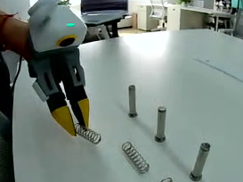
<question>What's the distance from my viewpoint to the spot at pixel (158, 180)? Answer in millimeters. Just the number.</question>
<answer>214</answer>
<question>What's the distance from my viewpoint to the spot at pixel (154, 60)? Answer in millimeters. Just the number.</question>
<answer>590</answer>
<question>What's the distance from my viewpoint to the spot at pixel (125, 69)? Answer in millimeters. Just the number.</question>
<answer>534</answer>
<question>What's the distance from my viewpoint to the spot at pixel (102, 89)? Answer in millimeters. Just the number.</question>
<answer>434</answer>
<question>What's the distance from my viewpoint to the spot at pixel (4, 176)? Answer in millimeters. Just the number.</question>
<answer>235</answer>
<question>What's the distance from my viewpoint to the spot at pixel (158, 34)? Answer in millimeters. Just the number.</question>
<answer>939</answer>
